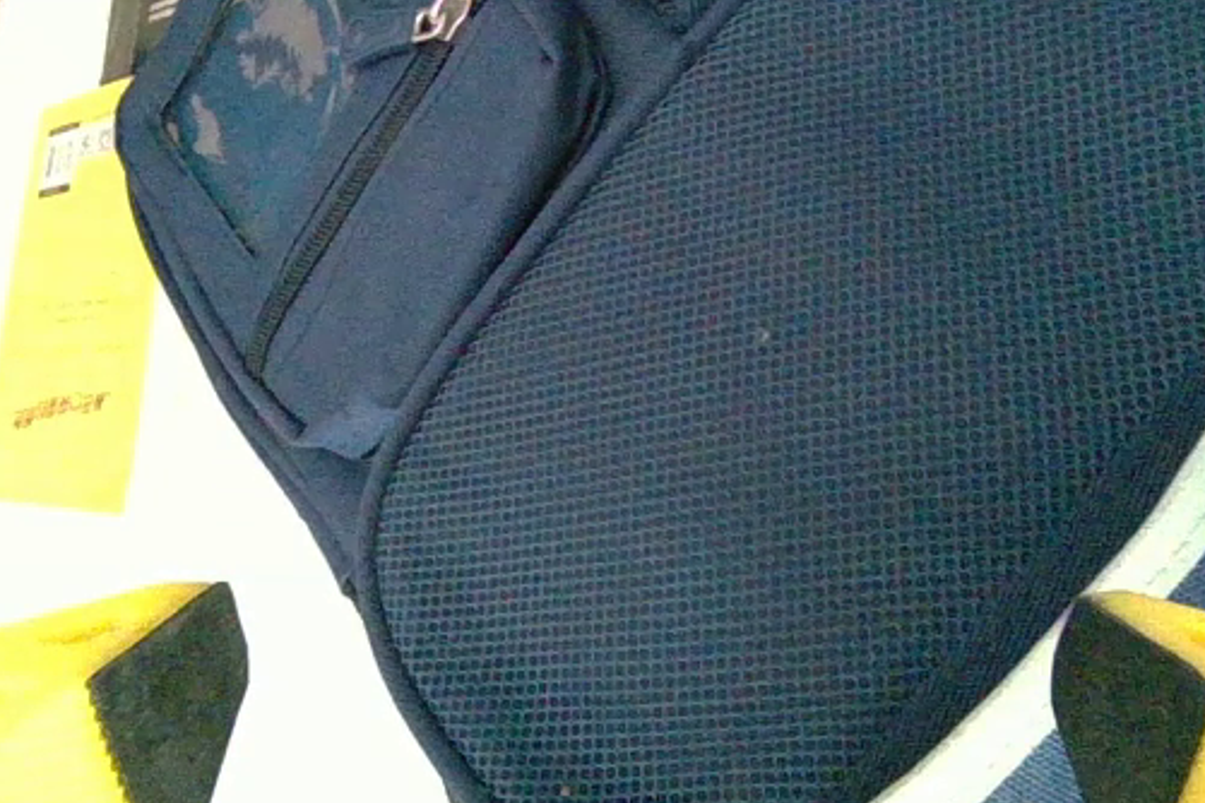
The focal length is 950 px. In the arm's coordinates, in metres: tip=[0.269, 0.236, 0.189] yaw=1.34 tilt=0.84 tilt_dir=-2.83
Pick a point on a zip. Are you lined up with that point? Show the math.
Zip: pixel (455, 6)
Spot straight below the gripper: (812, 601)
Offset right in the image ≈ -0.077 m
Offset up in the image ≈ 0.117 m
Image right, in the arm's axes = (cos(yaw), sin(yaw)) = (cos(1.34), sin(1.34)) = (0.229, 0.973)
Image up, in the arm's axes = (-sin(yaw), cos(yaw)) = (-0.973, 0.229)
Move = offset right × image right + offset up × image up = -0.077 × (0.229, 0.973) + 0.117 × (-0.973, 0.229) = (-0.131, -0.048) m
Target = tip + move = (0.269, 0.236) + (-0.131, -0.048) = (0.138, 0.188) m
Length of the move = √((-0.131)² + (-0.048)²) = 0.140 m
Lined up (within 0.02 m)? 0.140 ≥ 0.02, so no
